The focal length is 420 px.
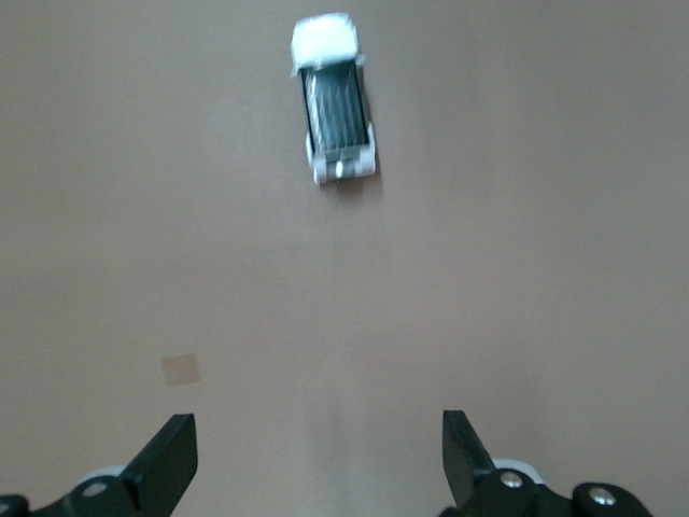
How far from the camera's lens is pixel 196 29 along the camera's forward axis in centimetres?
35.6

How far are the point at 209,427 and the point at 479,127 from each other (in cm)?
33.1

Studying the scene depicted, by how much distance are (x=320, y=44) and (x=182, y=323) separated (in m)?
0.25

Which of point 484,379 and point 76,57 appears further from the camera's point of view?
point 76,57

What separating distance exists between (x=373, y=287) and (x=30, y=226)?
0.29m

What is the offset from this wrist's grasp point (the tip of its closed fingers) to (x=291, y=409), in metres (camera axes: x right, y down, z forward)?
(-0.035, 0.056, 0.173)

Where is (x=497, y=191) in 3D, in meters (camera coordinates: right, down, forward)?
(0.123, -0.059, 0.340)

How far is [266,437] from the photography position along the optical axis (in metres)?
0.34

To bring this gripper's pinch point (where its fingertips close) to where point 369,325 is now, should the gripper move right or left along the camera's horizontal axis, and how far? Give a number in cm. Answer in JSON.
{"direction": "right", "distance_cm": 2.8}

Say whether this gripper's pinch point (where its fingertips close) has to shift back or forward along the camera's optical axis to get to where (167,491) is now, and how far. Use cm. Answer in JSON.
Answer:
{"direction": "back", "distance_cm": 3.7}

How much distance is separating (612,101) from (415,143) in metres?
0.17

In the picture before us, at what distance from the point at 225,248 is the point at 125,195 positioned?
9.8 cm

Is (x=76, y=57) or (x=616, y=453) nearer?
(x=616, y=453)

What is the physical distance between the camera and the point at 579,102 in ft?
1.12

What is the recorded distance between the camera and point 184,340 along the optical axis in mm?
343

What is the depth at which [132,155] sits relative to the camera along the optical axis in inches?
13.87

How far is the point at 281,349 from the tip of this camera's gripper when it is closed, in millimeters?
181

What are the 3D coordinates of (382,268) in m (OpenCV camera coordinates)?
(0.028, 0.005, 0.340)

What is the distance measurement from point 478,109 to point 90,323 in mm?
369

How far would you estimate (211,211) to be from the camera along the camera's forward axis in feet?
1.14

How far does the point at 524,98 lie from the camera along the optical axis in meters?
0.34

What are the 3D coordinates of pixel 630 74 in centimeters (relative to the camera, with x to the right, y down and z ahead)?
(23.3, -15.5, 34.1)

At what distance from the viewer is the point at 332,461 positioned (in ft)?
1.09

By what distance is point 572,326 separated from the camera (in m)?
0.33
